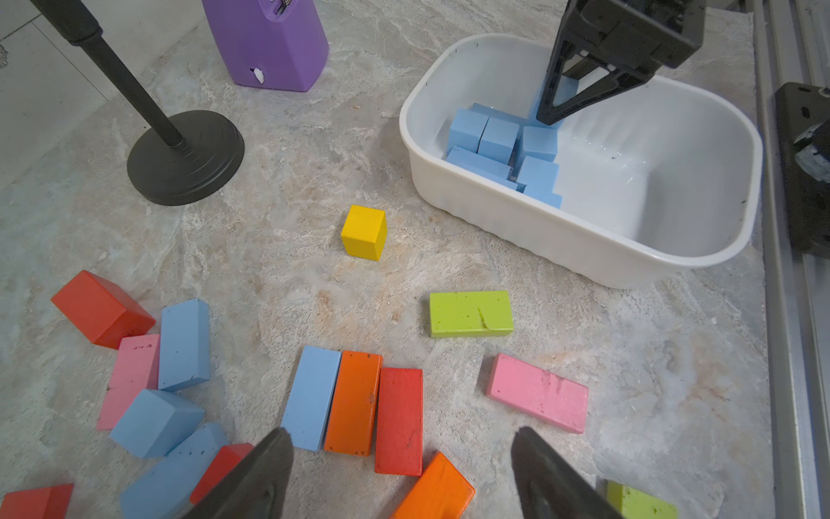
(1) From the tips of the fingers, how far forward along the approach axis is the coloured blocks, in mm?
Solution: 63mm along the approach axis.
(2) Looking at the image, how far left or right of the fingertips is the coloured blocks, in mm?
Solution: Best guess: 2mm to the left.
